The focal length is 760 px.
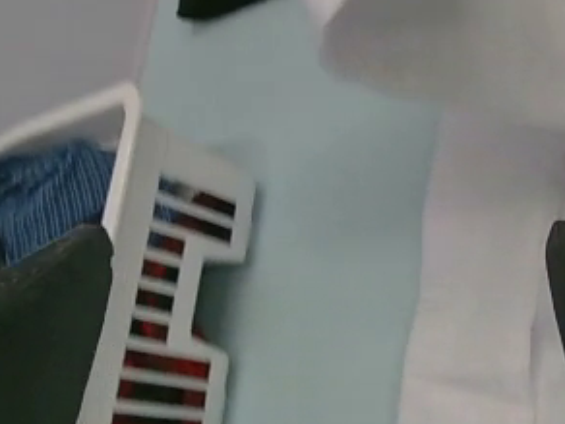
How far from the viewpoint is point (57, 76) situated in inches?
32.14

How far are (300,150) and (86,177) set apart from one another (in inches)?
6.71

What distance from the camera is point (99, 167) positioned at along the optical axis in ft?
1.987

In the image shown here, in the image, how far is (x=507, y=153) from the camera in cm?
43.6

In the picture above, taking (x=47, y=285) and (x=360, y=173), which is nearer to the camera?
(x=47, y=285)

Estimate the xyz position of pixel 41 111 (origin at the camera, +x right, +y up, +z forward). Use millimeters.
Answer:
(-251, 106, 803)

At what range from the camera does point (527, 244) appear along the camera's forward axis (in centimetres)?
41.3

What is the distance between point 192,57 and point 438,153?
0.363m

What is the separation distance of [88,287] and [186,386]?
1.405ft

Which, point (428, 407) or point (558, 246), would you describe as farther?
point (428, 407)

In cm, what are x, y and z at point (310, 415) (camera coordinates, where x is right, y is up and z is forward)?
(1.9, -13.4, 51.3)

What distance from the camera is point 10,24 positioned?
2.575ft

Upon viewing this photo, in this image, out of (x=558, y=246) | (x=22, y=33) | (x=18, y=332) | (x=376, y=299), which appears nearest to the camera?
(x=18, y=332)

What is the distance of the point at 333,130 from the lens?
569 mm

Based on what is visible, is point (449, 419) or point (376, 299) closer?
point (449, 419)

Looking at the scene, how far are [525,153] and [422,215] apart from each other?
8.0 cm

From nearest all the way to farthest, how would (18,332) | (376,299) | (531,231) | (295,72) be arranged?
(18,332), (531,231), (376,299), (295,72)

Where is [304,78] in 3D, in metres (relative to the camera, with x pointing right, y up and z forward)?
(0.019, 0.110, 0.613)

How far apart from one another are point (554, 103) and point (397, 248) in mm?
213

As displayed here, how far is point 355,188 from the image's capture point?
1.759ft

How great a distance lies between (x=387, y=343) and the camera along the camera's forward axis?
1.566ft

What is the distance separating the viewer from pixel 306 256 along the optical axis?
0.555m

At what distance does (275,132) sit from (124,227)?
16.4 cm
